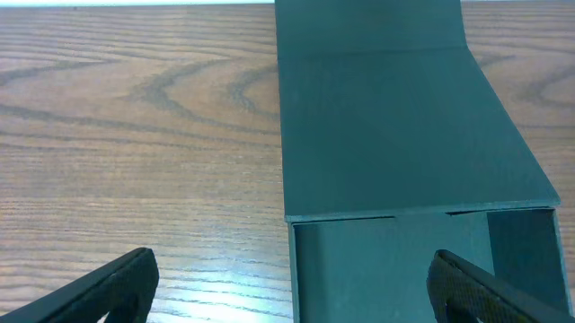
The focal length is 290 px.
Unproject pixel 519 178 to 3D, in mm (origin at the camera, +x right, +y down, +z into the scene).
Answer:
(173, 12, 217)

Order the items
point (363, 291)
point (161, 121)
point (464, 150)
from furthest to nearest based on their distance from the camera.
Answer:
point (161, 121), point (363, 291), point (464, 150)

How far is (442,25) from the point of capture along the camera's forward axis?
0.31 metres

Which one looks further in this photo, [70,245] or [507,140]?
[70,245]

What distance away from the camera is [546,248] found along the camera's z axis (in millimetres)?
214

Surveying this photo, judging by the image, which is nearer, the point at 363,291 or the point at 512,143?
the point at 512,143

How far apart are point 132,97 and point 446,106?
12.23 inches

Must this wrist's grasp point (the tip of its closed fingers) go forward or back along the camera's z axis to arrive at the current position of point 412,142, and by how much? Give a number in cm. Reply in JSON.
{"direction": "forward", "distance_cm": 14.5}

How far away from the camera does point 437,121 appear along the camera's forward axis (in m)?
0.25

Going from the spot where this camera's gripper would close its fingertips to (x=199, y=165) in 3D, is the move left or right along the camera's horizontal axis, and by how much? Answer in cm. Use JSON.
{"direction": "left", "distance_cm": 9.1}

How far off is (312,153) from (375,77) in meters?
0.11

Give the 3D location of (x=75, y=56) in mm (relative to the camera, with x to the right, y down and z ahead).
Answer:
(-234, -115, 314)

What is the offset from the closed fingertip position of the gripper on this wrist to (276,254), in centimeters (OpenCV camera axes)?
(-1.2, 5.7, 19.2)

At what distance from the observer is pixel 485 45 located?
0.31m

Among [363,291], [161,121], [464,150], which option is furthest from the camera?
[161,121]

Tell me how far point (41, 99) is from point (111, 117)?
0.266 feet

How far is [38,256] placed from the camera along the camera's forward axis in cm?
29.0

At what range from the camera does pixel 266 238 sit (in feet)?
0.95

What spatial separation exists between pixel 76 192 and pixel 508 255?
418mm

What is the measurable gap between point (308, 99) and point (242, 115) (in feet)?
0.24

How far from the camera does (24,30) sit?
0.32m

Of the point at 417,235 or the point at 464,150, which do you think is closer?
the point at 464,150

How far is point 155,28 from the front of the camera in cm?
31.7

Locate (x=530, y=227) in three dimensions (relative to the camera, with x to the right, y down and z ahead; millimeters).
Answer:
(191, 52, 228)

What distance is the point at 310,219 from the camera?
0.21 metres

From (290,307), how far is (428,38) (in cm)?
31.2

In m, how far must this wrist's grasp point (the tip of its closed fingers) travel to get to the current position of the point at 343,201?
0.13
